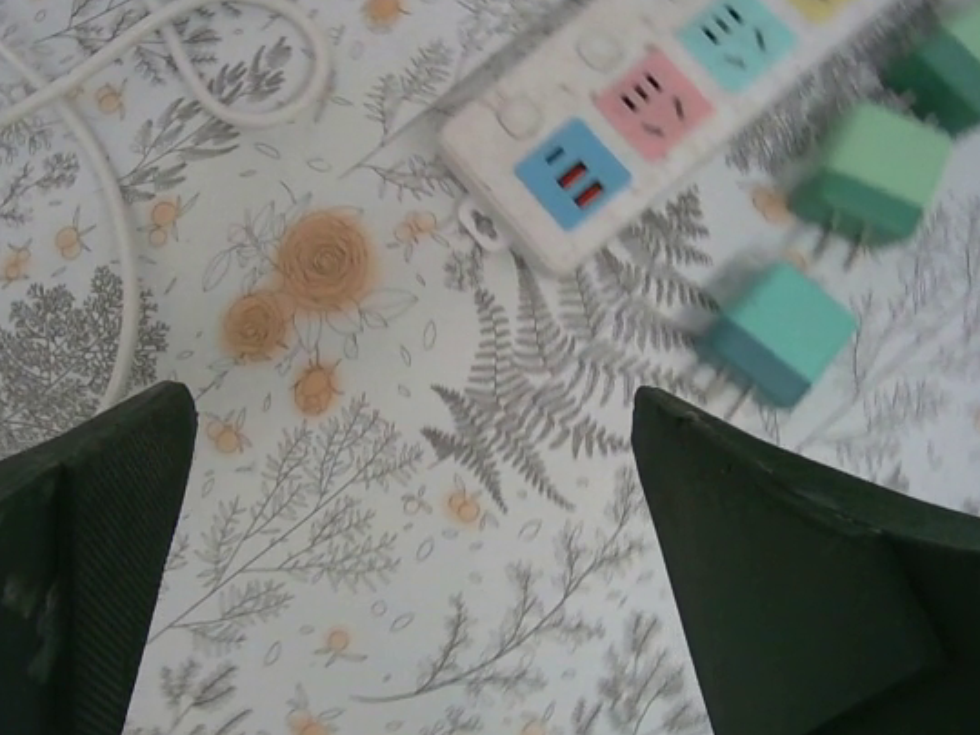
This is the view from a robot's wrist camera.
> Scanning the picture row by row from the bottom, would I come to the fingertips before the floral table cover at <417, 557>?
No
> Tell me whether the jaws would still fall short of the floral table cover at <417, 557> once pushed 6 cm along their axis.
No
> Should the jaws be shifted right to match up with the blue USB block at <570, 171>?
Yes
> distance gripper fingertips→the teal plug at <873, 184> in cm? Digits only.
22.8
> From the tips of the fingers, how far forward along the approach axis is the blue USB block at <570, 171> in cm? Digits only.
14.1
